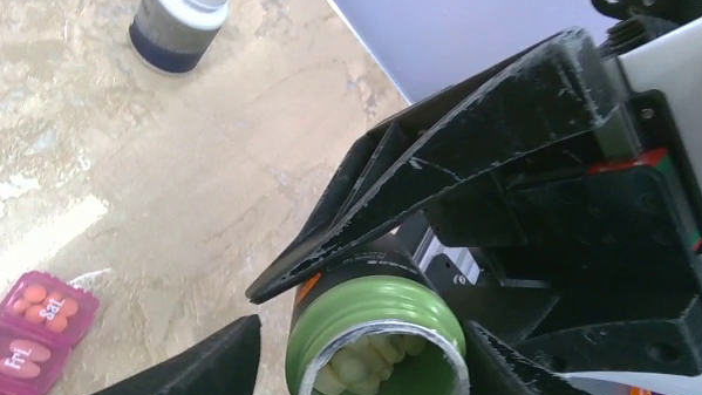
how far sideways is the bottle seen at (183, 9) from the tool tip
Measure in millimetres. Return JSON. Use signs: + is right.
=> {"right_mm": -119}
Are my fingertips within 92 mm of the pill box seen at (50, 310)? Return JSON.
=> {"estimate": false}
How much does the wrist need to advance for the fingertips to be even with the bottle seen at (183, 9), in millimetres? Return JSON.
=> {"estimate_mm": 234}
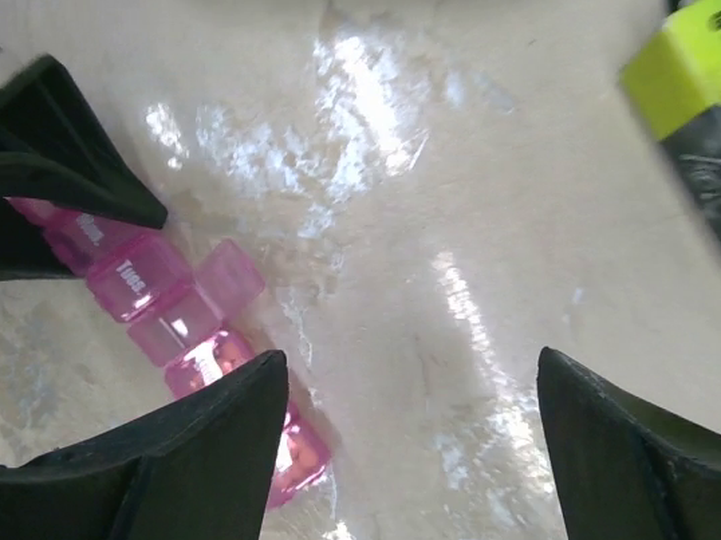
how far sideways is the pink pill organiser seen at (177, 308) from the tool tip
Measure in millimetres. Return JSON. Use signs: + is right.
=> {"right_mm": -116}
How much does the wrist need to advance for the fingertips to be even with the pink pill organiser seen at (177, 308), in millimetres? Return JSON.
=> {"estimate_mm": 79}
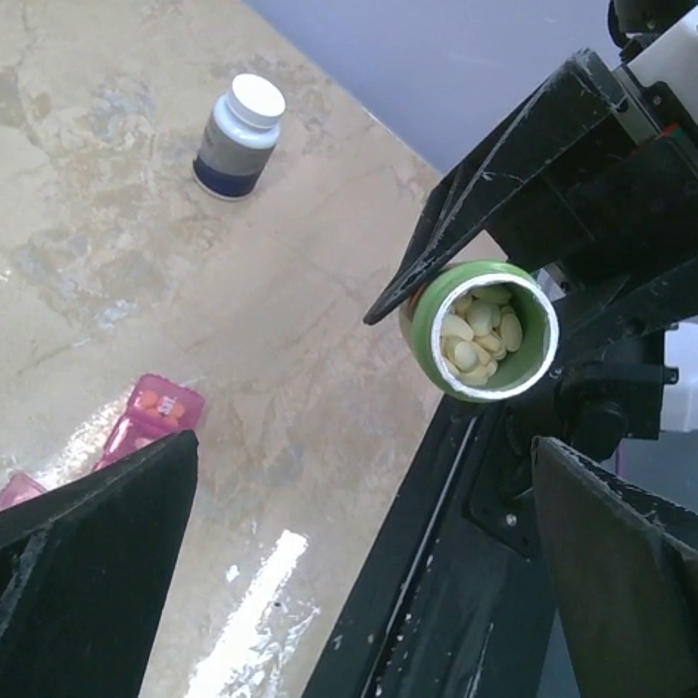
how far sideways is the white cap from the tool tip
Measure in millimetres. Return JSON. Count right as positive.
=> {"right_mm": -86}
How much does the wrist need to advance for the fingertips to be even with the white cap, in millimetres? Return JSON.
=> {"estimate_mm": 318}
